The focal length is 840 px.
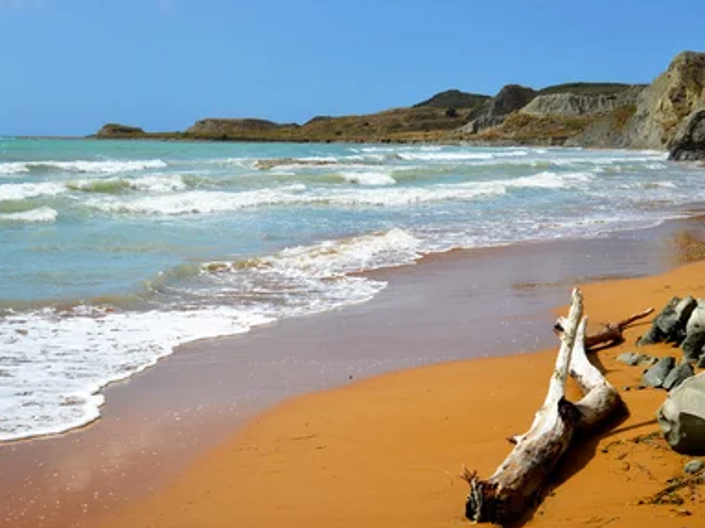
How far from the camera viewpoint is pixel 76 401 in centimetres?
621

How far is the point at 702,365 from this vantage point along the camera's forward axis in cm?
578

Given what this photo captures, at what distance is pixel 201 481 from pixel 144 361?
2.76 m

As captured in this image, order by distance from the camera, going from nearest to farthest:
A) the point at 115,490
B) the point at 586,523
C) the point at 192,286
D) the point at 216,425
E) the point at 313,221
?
the point at 586,523 → the point at 115,490 → the point at 216,425 → the point at 192,286 → the point at 313,221

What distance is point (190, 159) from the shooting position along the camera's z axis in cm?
5668

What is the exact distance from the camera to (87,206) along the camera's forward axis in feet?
72.4

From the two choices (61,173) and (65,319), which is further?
(61,173)

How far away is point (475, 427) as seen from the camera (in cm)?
532

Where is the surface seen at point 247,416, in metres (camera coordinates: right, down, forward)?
(-0.72, 1.06, 5.86)

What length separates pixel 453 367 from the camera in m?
6.88

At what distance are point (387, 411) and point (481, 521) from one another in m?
1.99

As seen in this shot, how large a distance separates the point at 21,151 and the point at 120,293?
198 feet

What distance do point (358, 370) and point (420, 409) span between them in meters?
1.25

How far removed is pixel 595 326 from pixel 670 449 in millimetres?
3454

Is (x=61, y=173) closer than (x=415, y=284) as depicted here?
No

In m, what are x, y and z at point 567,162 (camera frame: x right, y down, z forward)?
(13.59, -6.39, 52.13)

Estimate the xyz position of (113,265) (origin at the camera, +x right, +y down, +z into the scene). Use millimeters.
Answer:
(-3497, 24, 12465)

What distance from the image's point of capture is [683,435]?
4.21 meters

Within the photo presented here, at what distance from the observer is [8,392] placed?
6.42 metres

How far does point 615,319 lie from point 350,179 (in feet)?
93.7

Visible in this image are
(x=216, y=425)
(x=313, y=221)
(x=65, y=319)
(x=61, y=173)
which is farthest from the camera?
(x=61, y=173)

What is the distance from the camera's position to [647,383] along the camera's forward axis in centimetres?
575
